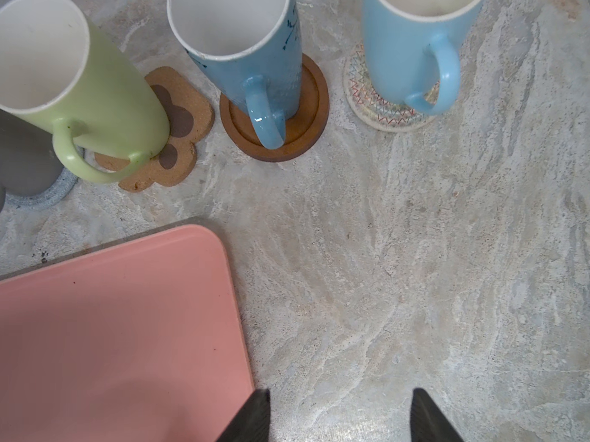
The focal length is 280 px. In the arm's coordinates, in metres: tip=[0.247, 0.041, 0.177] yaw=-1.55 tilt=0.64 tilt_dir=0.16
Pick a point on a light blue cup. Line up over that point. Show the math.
Light blue cup: pixel (233, 18)
Spot straight below the gripper: (348, 335)
Error right in the picture ≈ -0.084 m
Error up in the picture ≈ 0.233 m
Picture right, in the arm's axes = (cos(yaw), sin(yaw)) = (cos(-1.55), sin(-1.55)) = (0.021, -1.000)
Picture up, in the arm's axes = (-sin(yaw), cos(yaw)) = (1.000, 0.021)
Move = error right * picture right + error up * picture up = -0.084 * (0.021, -1.000) + 0.233 * (1.000, 0.021) = (0.231, 0.089) m
New position = tip + move = (0.247, 0.041) + (0.231, 0.089) = (0.478, 0.130) m
Length of the move = sqrt(0.231^2 + 0.089^2) = 0.248 m
Lined up to begin with (within 0.02 m)? 0.248 >= 0.02, so no
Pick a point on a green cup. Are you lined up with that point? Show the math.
Green cup: pixel (55, 74)
Spot straight below the gripper: (348, 335)
Error right in the picture ≈ -0.230 m
Error up in the picture ≈ 0.199 m
Picture right, in the arm's axes = (cos(yaw), sin(yaw)) = (cos(-1.55), sin(-1.55)) = (0.021, -1.000)
Picture up, in the arm's axes = (-sin(yaw), cos(yaw)) = (1.000, 0.021)
Move = error right * picture right + error up * picture up = -0.230 * (0.021, -1.000) + 0.199 * (1.000, 0.021) = (0.194, 0.234) m
New position = tip + move = (0.247, 0.041) + (0.194, 0.234) = (0.441, 0.275) m
Length of the move = sqrt(0.194^2 + 0.234^2) = 0.304 m
Lined up (within 0.02 m)? 0.304 >= 0.02, so no
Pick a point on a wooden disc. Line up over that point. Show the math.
Wooden disc: pixel (306, 124)
Spot straight below the gripper: (348, 335)
Error right in the picture ≈ -0.039 m
Error up in the picture ≈ 0.188 m
Picture right, in the arm's axes = (cos(yaw), sin(yaw)) = (cos(-1.55), sin(-1.55)) = (0.021, -1.000)
Picture up, in the arm's axes = (-sin(yaw), cos(yaw)) = (1.000, 0.021)
Move = error right * picture right + error up * picture up = -0.039 * (0.021, -1.000) + 0.188 * (1.000, 0.021) = (0.187, 0.043) m
New position = tip + move = (0.247, 0.041) + (0.187, 0.043) = (0.434, 0.084) m
Length of the move = sqrt(0.187^2 + 0.043^2) = 0.192 m
Lined up to begin with (within 0.02 m)? 0.192 >= 0.02, so no
